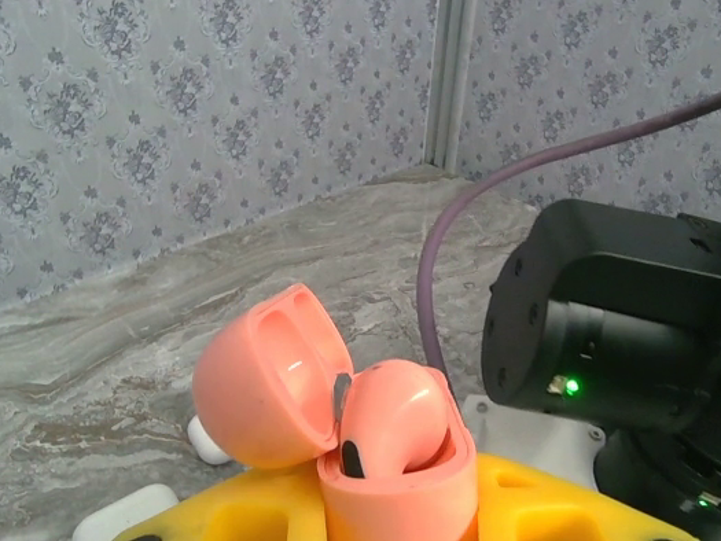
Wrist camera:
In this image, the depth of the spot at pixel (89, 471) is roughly 0.37 metres.
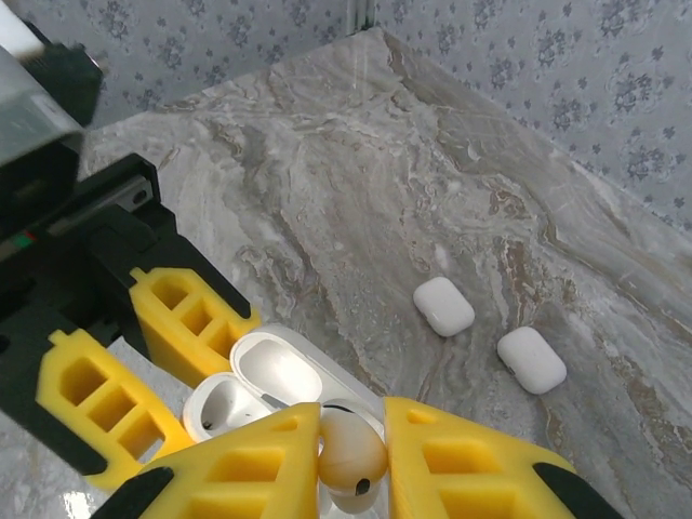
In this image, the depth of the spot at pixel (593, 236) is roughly 0.49 metres.
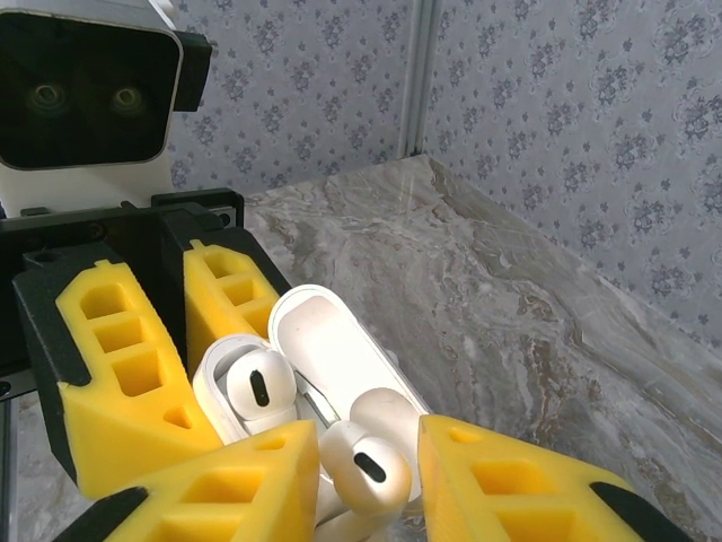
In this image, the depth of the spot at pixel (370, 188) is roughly 0.78 metres.
